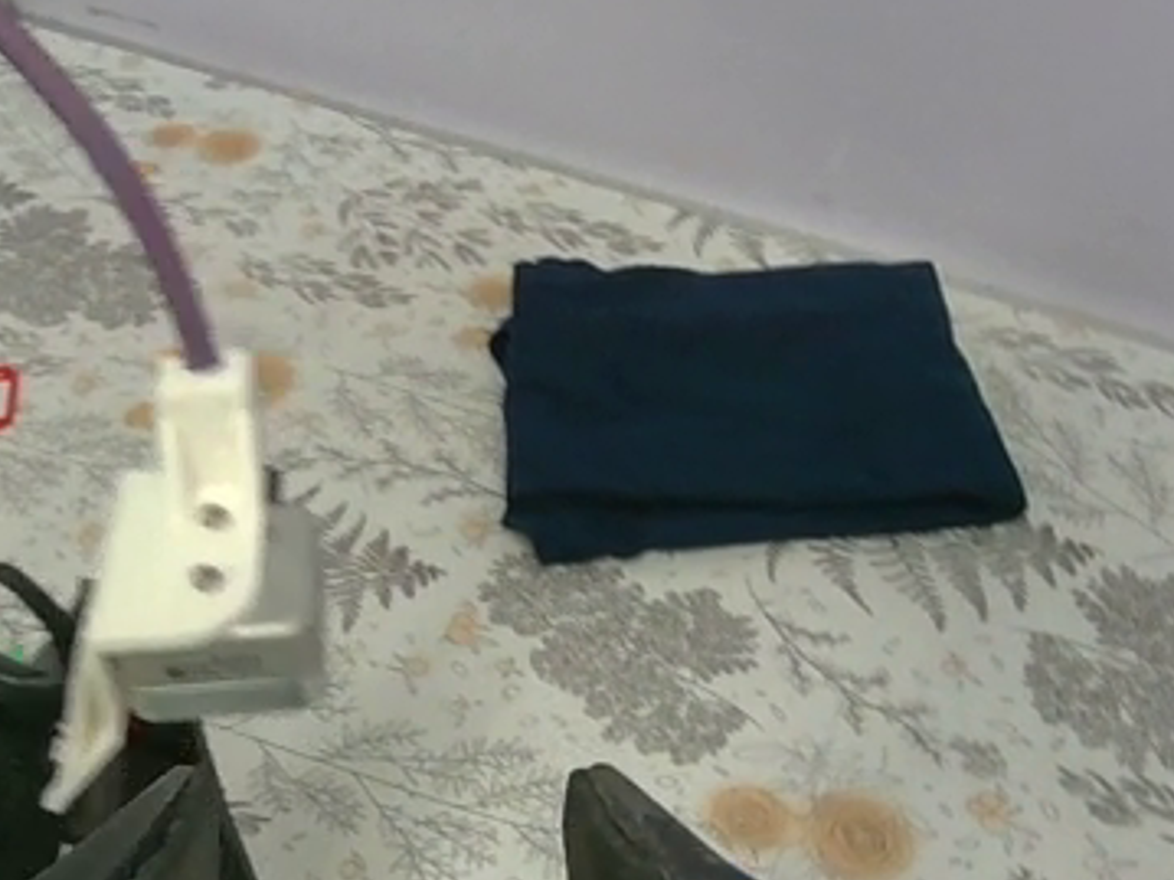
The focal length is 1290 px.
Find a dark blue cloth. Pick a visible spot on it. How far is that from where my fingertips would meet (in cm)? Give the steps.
Where the fingertips would meet: pixel (394, 793), depth ≈ 14.9 cm
Dark blue cloth: pixel (691, 407), depth ≈ 59.1 cm
Forward = object depth - fingertip depth = 59.1 - 14.9 = 44.2 cm
Right of the fingertips ≈ 13.5 cm
Down from the fingertips ≈ -12.3 cm
Straight-line distance = sqrt(forward^2 + right^2 + down^2) = sqrt(44.2^2 + 13.5^2 + (-12.3)^2) = 47.8 cm
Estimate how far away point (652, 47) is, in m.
0.690
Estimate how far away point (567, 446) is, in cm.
58.1
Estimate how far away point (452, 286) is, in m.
0.692
